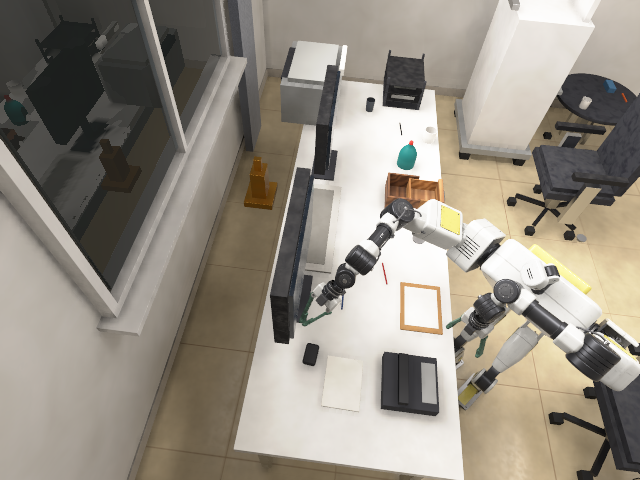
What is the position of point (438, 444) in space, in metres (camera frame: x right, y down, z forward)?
(0.475, 0.820, 1.710)

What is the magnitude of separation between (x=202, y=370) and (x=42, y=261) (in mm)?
1458

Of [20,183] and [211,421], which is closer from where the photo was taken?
[20,183]

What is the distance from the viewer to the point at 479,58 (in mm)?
3666

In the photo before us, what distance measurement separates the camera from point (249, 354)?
265.6 centimetres

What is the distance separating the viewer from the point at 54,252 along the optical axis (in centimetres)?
134.8

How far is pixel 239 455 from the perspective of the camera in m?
2.318

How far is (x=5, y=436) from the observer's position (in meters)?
1.257

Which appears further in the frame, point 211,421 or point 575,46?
point 575,46

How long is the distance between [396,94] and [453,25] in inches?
55.44

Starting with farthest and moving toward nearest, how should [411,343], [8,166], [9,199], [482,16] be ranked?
[482,16] > [411,343] > [9,199] > [8,166]

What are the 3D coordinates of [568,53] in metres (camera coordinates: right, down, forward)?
(1.746, -1.311, 2.996)

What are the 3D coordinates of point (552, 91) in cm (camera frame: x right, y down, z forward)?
(176.6, -112.8, 323.8)

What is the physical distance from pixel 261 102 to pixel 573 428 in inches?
141.72

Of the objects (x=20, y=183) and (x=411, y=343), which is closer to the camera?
(x=20, y=183)

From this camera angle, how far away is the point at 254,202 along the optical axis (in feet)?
7.772

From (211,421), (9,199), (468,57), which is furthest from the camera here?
(468,57)

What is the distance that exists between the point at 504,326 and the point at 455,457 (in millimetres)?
1388

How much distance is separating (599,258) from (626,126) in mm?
974

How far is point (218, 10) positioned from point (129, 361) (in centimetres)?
203.3

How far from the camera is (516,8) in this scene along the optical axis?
2.912 metres

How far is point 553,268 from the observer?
144.4 centimetres

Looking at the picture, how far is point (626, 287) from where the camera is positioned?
3.080 metres
